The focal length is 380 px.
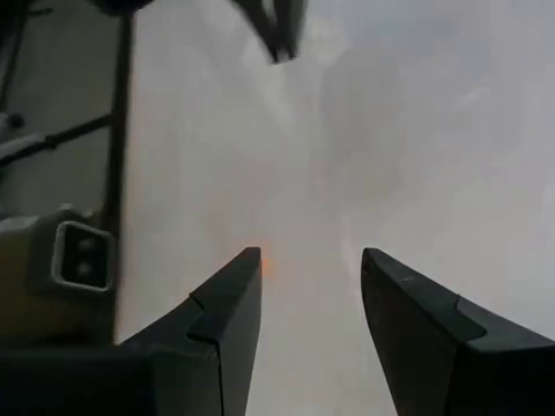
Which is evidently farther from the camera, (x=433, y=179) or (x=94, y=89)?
(x=94, y=89)

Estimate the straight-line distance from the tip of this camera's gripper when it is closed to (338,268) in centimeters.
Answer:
11.3

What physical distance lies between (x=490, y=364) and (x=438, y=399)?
1.8 cm

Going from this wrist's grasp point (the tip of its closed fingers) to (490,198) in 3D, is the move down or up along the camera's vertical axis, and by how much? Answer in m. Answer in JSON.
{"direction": "up", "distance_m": 0.024}

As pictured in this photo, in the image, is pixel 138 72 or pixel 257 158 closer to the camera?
pixel 257 158

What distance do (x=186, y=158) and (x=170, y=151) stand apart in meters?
0.019

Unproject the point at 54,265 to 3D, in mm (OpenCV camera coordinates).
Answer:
(-137, 35, 232)

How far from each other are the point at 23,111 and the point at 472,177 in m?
2.390

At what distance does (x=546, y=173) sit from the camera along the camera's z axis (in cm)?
19.4

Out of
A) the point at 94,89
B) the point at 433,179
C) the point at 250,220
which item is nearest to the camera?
the point at 433,179

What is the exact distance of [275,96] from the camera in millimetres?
285

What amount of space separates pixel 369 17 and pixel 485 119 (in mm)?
121

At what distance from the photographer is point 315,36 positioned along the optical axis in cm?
29.3

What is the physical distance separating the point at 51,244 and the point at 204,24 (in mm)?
237

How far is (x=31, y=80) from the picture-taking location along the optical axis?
6.968ft

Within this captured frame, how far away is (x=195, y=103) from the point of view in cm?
31.5

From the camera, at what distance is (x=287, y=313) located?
0.220 metres

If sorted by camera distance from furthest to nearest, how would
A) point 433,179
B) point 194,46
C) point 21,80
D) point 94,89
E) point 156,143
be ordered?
point 21,80, point 94,89, point 194,46, point 156,143, point 433,179

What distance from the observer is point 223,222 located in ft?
0.853

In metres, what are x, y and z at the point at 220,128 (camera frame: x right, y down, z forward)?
(-0.044, -0.061, 0.294)

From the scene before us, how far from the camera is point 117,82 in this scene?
370 mm

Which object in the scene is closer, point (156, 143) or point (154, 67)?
point (156, 143)

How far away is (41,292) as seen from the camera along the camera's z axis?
234 mm

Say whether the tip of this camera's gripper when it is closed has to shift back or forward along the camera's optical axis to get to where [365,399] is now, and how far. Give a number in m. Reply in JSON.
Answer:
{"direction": "forward", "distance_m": 0.079}

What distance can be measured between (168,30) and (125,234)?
211 mm

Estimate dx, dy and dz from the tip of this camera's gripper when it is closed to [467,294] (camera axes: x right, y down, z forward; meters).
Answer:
(0.084, 0.025, 0.079)

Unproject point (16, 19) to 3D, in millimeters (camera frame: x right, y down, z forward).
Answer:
(-1744, -1265, 2526)
